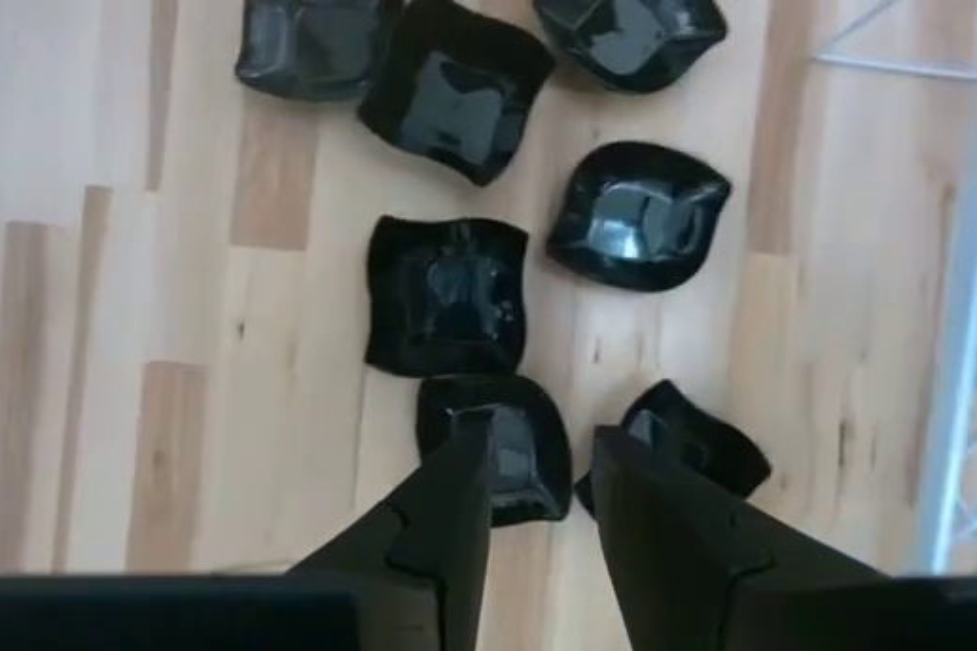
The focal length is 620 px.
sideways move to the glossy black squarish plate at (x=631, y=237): right 7.5 centimetres
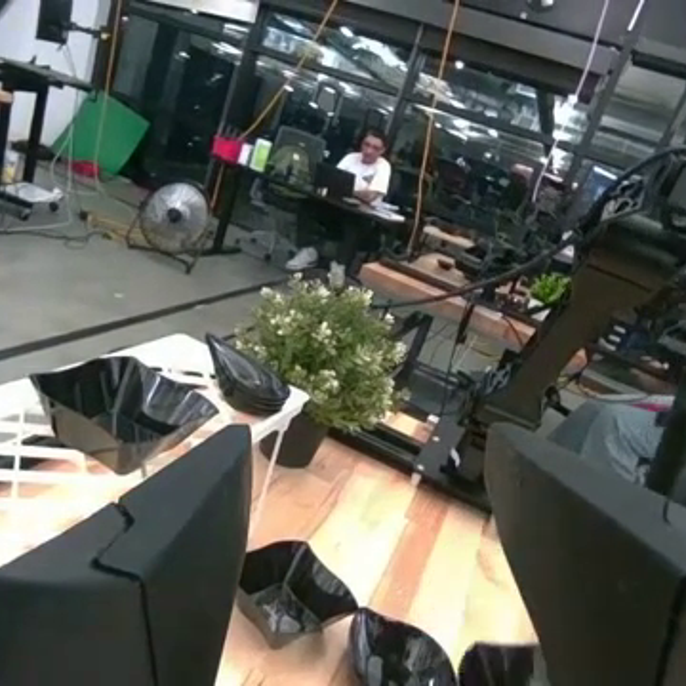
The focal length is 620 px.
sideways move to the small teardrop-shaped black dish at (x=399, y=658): right 5.0 centimetres
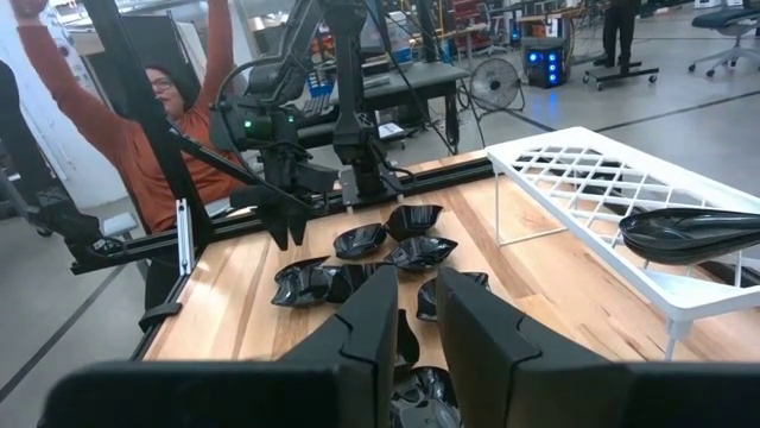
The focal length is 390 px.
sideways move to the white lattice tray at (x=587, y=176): right 20.4 centimetres
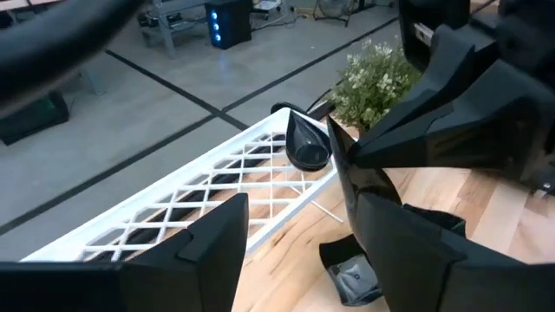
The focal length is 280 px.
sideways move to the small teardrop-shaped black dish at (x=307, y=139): right 2.0 centimetres
